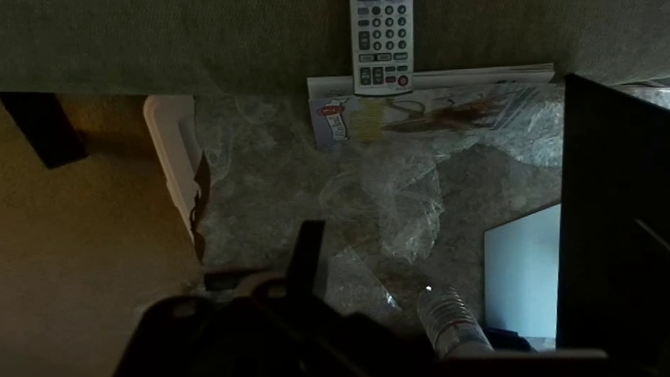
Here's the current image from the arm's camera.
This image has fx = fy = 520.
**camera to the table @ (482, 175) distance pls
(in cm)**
65.7 cm.

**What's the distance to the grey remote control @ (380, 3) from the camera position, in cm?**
It's 40.5 cm away.

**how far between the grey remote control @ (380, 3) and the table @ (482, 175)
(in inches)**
They're about 12.7 in apart.

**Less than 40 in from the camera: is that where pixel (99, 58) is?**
Yes

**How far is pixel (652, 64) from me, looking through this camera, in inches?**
19.4 in.

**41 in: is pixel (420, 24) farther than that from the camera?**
No

